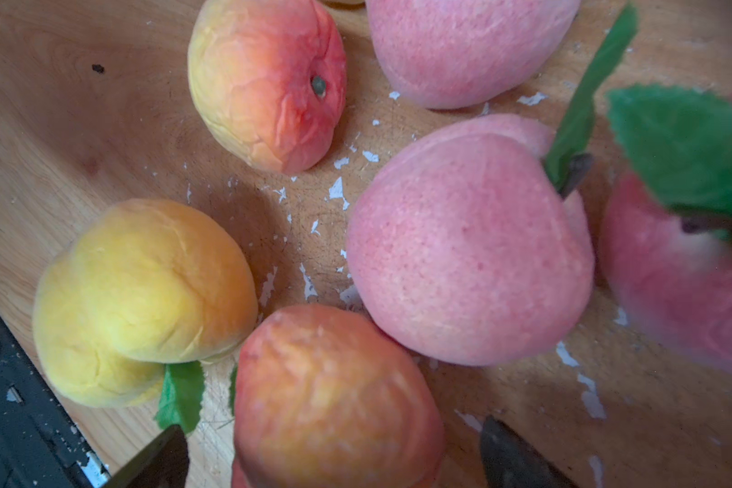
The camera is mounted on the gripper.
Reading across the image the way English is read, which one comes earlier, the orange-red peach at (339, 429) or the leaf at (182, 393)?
The leaf.

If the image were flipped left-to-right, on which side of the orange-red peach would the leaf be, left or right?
Right.

